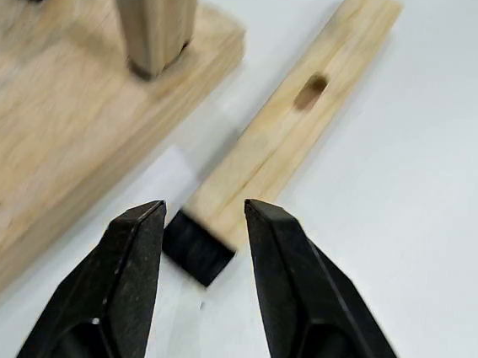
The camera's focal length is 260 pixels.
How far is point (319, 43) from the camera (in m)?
0.168
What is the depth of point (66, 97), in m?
0.141
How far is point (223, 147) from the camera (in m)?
0.160
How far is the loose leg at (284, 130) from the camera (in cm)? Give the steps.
Actual size ≈ 3.6 cm
Endpoints: (260, 111), (309, 150)
Apparent size = sqrt((309 - 260)^2 + (150 - 111)^2) = 63 px
Depth = focal length * actual size / apparent size = 260 * 3.6 / 63 = 14.9 cm
